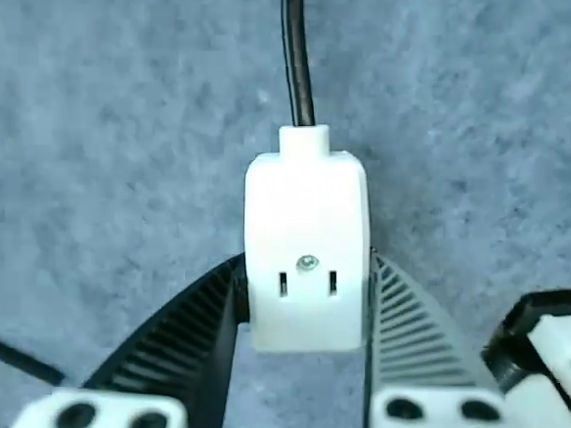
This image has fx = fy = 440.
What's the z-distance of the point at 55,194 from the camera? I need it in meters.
Its depth is about 0.132 meters.

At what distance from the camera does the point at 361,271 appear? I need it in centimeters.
I'd estimate 11.0 centimeters.

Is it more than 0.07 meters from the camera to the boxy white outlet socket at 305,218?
yes

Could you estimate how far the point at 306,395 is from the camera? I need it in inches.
Depth: 6.4 inches.

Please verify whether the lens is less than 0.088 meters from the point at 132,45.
no

